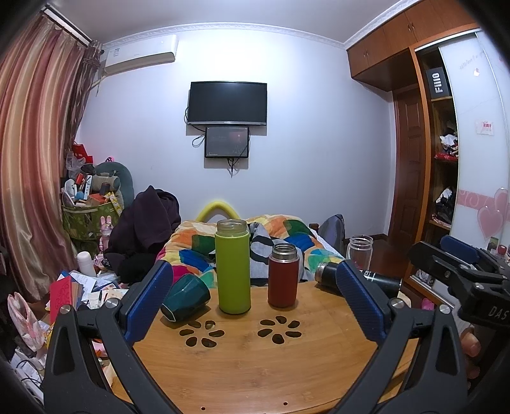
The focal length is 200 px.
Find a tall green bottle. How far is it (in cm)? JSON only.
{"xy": [233, 271], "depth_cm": 33.1}
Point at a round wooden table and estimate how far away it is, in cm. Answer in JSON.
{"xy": [255, 366], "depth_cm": 20.9}
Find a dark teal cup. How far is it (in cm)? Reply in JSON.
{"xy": [185, 297], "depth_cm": 30.6}
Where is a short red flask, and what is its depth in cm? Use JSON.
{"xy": [283, 275], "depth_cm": 34.9}
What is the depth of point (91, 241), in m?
1.244
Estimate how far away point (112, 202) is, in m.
1.384
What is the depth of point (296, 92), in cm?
175.9
